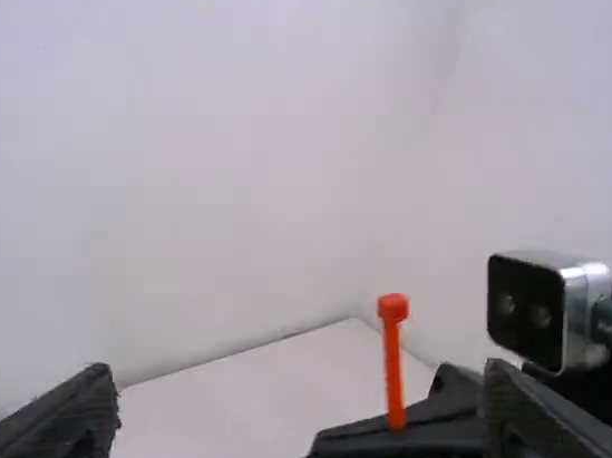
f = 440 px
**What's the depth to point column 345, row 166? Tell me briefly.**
Point column 345, row 166 sits 799 mm from the camera.

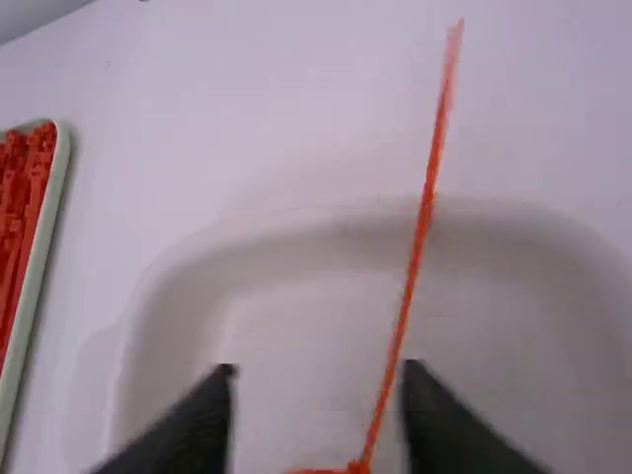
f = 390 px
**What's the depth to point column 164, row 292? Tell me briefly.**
Point column 164, row 292 sits 176 mm from the camera.

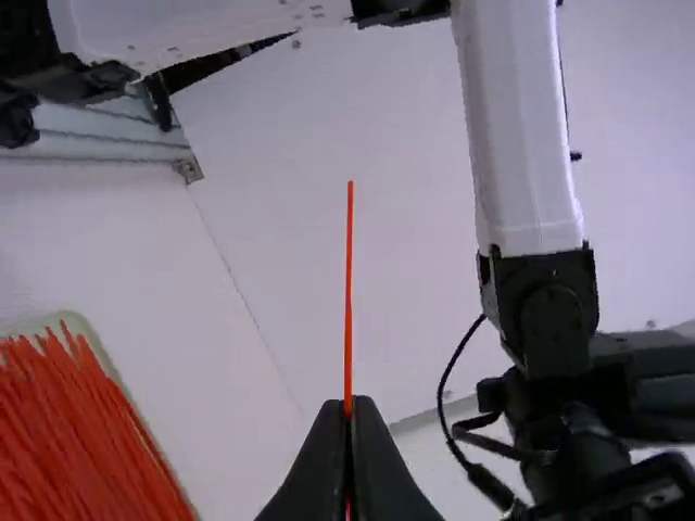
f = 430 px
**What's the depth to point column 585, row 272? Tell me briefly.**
Point column 585, row 272 sits 246 mm from the camera.

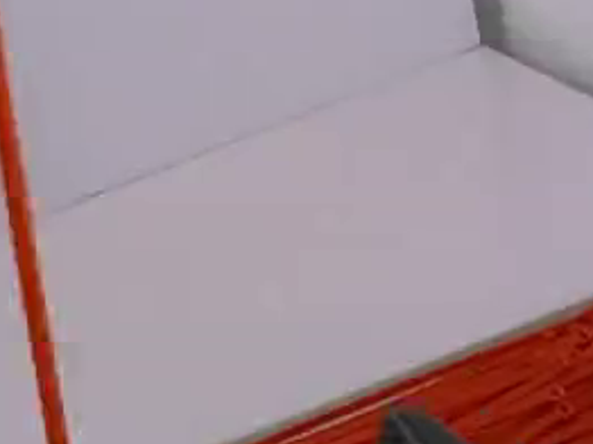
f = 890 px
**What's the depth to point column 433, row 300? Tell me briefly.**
Point column 433, row 300 sits 618 mm from the camera.

